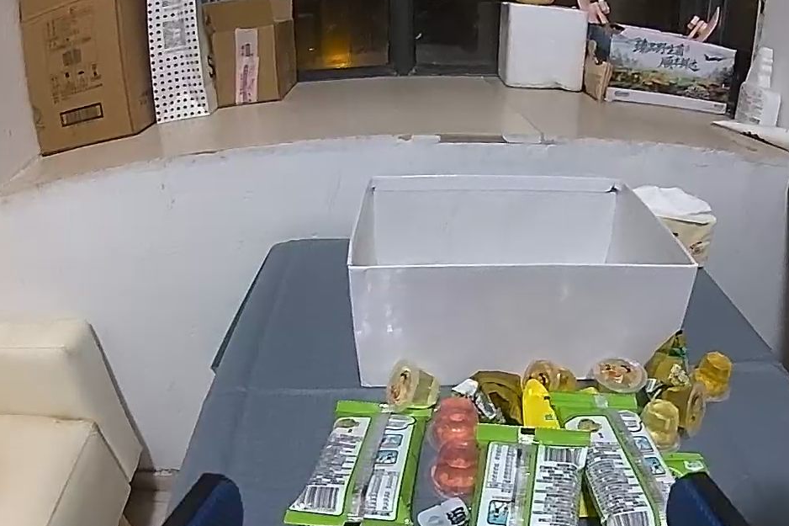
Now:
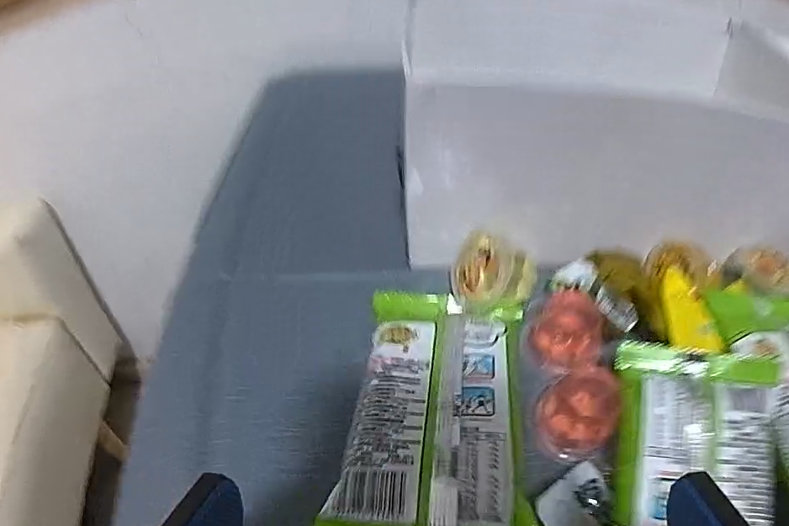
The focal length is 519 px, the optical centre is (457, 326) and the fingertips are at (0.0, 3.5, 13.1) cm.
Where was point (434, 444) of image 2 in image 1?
[356, 477]
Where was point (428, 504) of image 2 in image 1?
[348, 505]
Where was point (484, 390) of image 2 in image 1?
[392, 451]
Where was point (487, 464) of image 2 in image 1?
[385, 486]
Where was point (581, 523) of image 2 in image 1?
out of view
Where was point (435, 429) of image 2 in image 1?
[358, 470]
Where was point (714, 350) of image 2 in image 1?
[549, 427]
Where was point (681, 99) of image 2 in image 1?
[551, 264]
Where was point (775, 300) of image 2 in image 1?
[616, 395]
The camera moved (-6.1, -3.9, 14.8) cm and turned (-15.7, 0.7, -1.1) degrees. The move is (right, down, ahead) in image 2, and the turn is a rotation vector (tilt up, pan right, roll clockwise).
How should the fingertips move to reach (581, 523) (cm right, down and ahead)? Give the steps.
In image 1: out of view, so can't triangulate
Estimated depth ≈ 19.9 cm
Right of the camera ≈ 5.1 cm
Down from the camera ≈ 8.1 cm
Offset = (right, down, depth) - fingertips = (5.1, 8.1, 19.9) - (0.0, 3.5, 13.1) = (5.1, 4.6, 6.8) cm
Between the fingers? no
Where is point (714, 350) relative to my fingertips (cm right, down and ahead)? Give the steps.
In image 1: (549, 427)
Lens distortion: too large to triangulate
Estimated depth ≈ 23.3 cm
Right of the camera ≈ 12.6 cm
Down from the camera ≈ 1.2 cm
Offset = (right, down, depth) - fingertips = (12.6, 1.2, 23.3) - (0.0, 3.5, 13.1) = (12.6, -2.3, 10.2) cm
Between the fingers? no
